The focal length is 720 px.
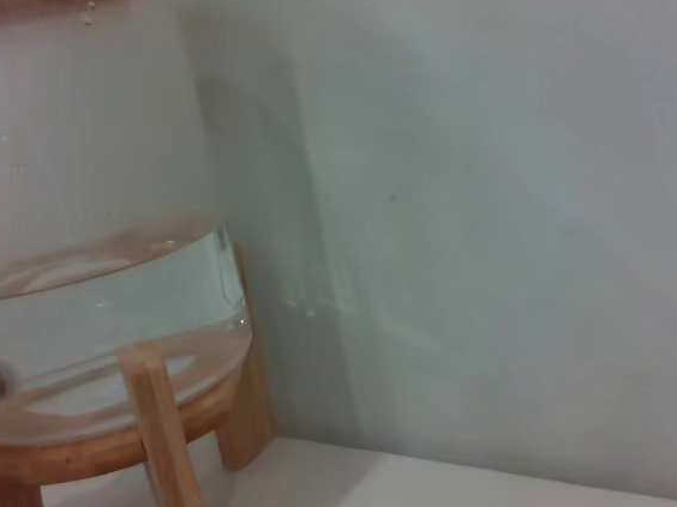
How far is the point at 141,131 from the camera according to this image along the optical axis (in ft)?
1.055

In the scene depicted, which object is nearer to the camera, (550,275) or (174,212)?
(174,212)

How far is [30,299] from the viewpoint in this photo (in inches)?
12.21

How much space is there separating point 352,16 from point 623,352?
223 millimetres

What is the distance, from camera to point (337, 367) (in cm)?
46.9

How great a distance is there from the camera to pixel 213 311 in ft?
1.161

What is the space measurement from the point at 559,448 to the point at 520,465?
0.092 ft

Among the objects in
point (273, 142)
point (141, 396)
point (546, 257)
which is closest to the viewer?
point (141, 396)

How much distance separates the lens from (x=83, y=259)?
12.29 inches

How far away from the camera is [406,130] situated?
389 millimetres

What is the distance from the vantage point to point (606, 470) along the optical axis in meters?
0.396

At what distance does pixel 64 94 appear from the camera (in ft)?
0.988

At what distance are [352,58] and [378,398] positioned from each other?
20.9 centimetres

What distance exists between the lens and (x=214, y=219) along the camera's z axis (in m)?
0.358

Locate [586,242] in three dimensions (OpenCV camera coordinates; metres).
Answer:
(0.123, -0.005, 0.361)

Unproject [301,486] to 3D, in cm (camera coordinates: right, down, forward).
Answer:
(-2.3, 14.4, 44.8)

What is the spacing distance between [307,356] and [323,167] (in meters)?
0.132

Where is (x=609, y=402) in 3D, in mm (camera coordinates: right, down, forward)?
(142, 78, 382)

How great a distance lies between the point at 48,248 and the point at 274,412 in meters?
0.244

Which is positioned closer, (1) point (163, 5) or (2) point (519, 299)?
(1) point (163, 5)

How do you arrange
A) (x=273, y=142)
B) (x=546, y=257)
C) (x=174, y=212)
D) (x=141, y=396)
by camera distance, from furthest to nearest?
(x=273, y=142), (x=546, y=257), (x=174, y=212), (x=141, y=396)
